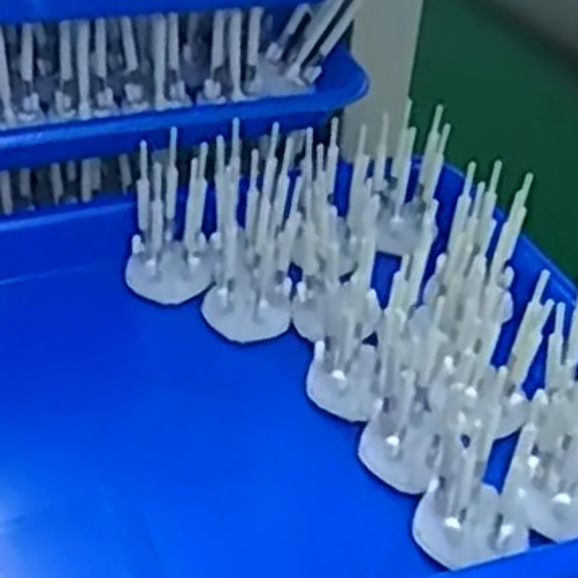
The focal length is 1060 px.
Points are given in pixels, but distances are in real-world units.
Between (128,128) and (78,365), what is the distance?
0.372 ft

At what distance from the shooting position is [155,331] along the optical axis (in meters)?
0.488

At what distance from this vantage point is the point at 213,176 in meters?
0.478

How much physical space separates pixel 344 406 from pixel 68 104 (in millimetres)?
205

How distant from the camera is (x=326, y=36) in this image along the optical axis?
52.4 cm

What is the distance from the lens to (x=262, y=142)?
481 mm

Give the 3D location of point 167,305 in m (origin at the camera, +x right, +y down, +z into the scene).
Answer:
(-0.056, 0.008, 0.483)

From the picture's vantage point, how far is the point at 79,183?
54.0 centimetres

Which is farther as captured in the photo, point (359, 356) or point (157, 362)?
point (157, 362)

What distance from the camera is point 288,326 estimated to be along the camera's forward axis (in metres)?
0.467

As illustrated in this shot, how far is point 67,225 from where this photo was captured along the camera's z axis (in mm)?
487

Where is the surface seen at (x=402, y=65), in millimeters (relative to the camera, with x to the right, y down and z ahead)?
(60, -119, 572)

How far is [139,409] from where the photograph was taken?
49.3 cm

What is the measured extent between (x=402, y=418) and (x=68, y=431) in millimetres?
175

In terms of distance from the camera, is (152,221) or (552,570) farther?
(152,221)

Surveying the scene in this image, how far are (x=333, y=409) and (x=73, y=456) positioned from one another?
0.141 m

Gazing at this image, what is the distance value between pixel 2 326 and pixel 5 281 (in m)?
0.021

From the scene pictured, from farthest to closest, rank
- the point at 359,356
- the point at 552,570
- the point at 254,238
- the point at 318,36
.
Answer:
the point at 318,36
the point at 254,238
the point at 359,356
the point at 552,570

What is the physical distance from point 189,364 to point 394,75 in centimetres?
20.1

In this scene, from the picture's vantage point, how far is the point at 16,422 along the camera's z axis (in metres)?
0.493

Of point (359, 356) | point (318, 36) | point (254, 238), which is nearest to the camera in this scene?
point (359, 356)

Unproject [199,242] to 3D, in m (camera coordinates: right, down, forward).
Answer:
(-0.041, -0.021, 0.483)

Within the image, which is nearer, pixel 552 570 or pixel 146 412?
pixel 552 570
